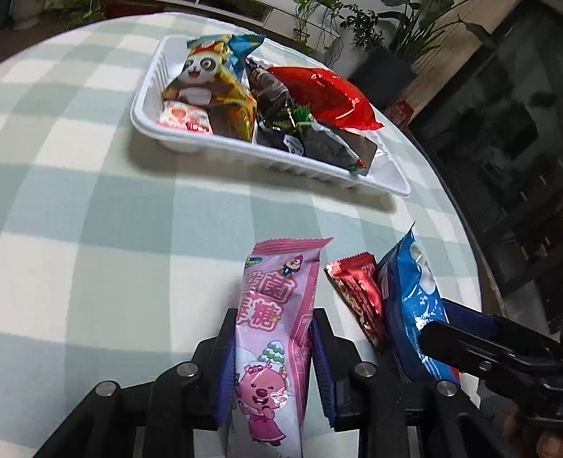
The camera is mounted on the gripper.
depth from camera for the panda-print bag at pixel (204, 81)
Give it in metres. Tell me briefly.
Measured from the camera, the panda-print bag at pixel (204, 81) is 0.188 m away.

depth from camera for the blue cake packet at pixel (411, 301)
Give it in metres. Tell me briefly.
Measured from the camera, the blue cake packet at pixel (411, 301) is 0.159 m away.

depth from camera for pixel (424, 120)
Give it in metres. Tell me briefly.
Measured from the camera, pixel (424, 120) is 2.719 m away.

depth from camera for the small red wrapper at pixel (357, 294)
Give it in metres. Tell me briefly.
Measured from the camera, the small red wrapper at pixel (357, 294) is 0.180 m away.

